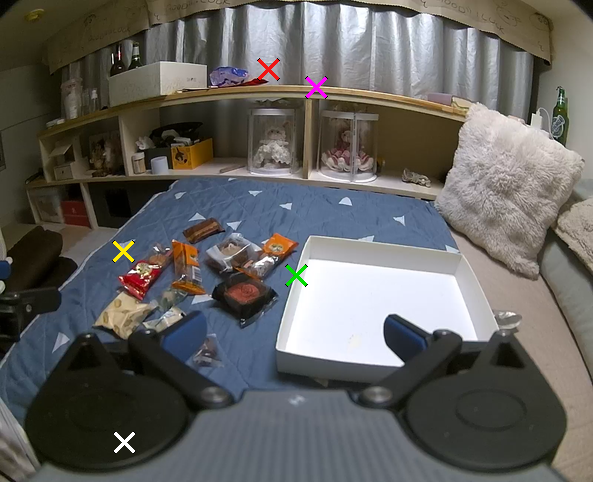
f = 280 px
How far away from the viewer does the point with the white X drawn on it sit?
3.5 cm.
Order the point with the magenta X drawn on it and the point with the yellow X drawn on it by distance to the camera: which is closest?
The point with the yellow X drawn on it.
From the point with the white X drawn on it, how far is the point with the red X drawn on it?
116.2 cm.
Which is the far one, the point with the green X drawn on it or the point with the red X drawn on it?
The point with the red X drawn on it.
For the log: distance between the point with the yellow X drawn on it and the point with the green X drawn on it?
37.6 cm.
